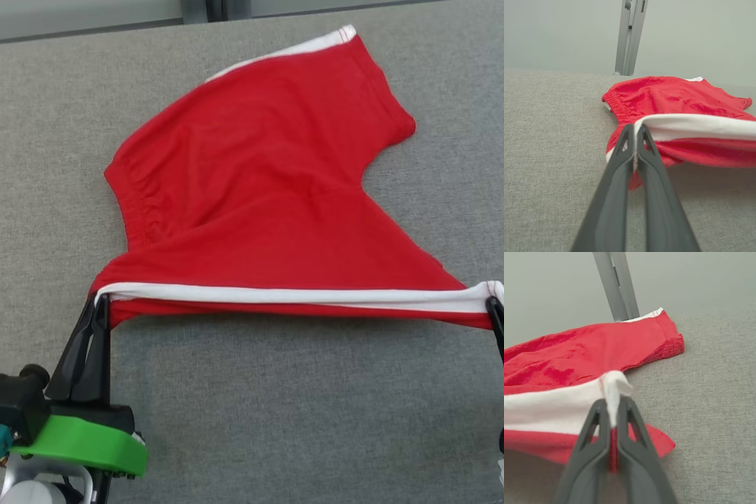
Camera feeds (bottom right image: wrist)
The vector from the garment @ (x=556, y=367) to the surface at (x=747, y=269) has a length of 0.518 m.
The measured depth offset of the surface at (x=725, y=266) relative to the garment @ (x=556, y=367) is 0.327 m.
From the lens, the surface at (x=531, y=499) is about 0.212 m away.
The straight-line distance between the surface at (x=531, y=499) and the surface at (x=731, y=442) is 0.157 m.
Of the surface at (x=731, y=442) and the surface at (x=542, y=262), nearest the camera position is the surface at (x=731, y=442).
